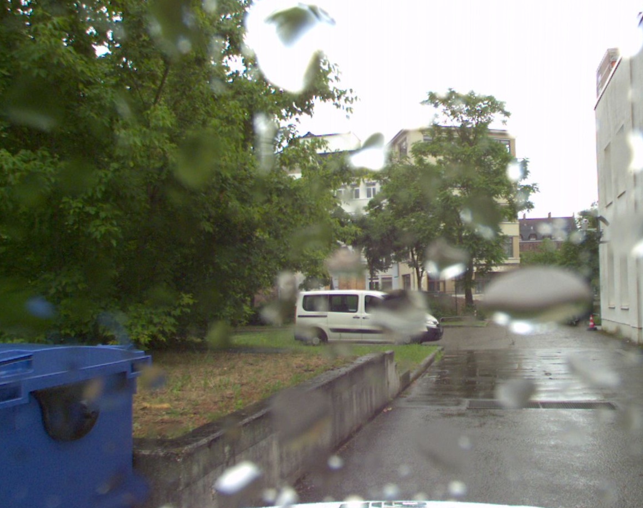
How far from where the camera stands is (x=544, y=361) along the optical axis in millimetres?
11985

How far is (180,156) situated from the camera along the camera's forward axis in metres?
6.19

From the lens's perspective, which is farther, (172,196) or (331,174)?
(172,196)

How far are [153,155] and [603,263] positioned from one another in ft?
61.7

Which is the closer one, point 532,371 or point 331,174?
point 331,174

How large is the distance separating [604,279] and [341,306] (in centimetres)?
1036

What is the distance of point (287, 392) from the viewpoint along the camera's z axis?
487cm

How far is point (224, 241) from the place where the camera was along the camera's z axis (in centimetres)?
868

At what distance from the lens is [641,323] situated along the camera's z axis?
14.4 m

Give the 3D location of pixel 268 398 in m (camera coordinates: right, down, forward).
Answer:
(-0.41, 1.16, 4.36)

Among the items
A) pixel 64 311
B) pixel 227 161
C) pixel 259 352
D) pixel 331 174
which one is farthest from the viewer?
pixel 259 352

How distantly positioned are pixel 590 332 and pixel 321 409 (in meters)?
17.3

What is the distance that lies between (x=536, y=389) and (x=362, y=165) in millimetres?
4648

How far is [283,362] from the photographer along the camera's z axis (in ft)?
22.1

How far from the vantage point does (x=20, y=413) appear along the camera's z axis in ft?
7.52

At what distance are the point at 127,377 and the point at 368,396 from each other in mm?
4393

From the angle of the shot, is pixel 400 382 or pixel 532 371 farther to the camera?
pixel 532 371

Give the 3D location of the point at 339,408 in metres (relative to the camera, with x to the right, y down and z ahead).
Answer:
(0.22, 1.64, 5.73)

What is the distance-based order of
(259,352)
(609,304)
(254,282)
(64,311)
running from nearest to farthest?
(64,311), (259,352), (254,282), (609,304)

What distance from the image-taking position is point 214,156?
5914mm

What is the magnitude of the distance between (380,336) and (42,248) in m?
11.4

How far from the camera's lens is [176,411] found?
3965 millimetres

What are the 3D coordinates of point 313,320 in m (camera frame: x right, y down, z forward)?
(-0.17, 2.14, 17.59)
